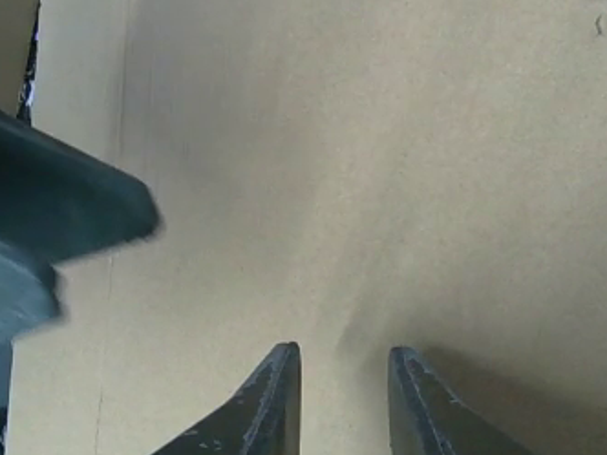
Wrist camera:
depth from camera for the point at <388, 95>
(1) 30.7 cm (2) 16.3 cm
2
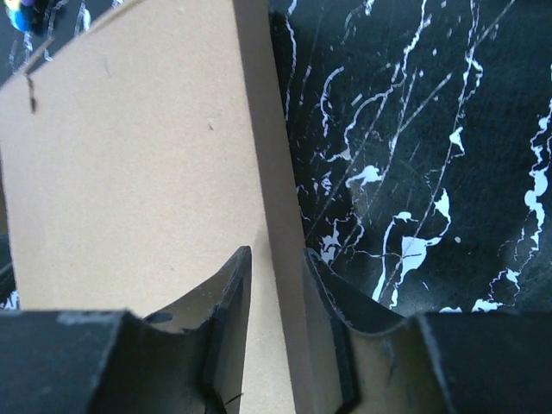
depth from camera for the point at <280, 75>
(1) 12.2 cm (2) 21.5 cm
2
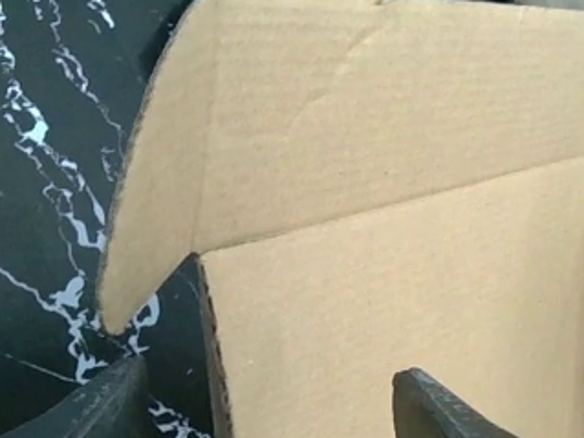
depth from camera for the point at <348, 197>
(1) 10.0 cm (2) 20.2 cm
2
